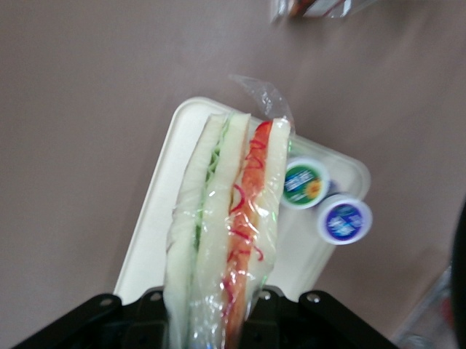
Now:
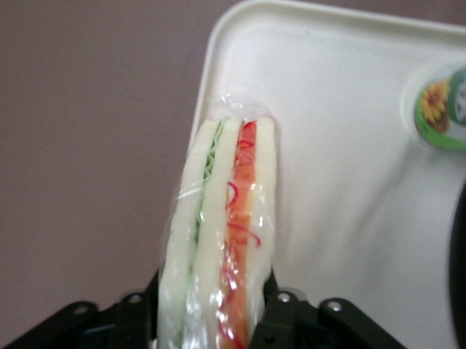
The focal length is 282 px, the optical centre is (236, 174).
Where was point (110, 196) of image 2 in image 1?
[105, 181]
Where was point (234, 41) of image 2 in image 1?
[186, 112]
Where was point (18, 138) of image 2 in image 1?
[46, 138]
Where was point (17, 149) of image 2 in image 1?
[45, 145]
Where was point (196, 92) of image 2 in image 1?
[163, 133]
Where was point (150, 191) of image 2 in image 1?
[130, 181]
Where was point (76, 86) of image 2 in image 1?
[89, 115]
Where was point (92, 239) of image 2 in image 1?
[92, 203]
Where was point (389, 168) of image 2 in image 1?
hidden
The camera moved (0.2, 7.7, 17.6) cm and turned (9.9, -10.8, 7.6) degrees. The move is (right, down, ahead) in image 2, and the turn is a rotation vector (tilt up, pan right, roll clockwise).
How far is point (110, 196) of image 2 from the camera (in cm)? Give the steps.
In image 1: (105, 181)
Lens distortion: small
Corrected for the turn = (105, 181) rotated by (-9.9, 10.8, -7.6) degrees = (168, 242)
Parallax in x = 168 - 110 = 58 px
Pixels from centre = 168 - 236 = -68 px
Depth = (focal length * move right - pixels from centre * move ahead) / parallax = (282 * 0.2 - (-68) * 17.6) / 58 = (56.4 - (-1196.8)) / 58 = 1253.2 / 58 = 21.6 cm
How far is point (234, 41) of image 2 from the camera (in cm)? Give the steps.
In image 1: (186, 112)
Lens distortion: small
Corrected for the turn = (186, 112) rotated by (-9.9, 10.8, -7.6) degrees = (236, 166)
Parallax in y = 166 - 41 = 125 px
Pixels from centre = 166 - 174 = -8 px
Depth = (focal length * move down - pixels from centre * move ahead) / parallax = (282 * 7.7 - (-8) * 17.6) / 125 = (2171.4 - (-140.8)) / 125 = 2312.2 / 125 = 18.5 cm
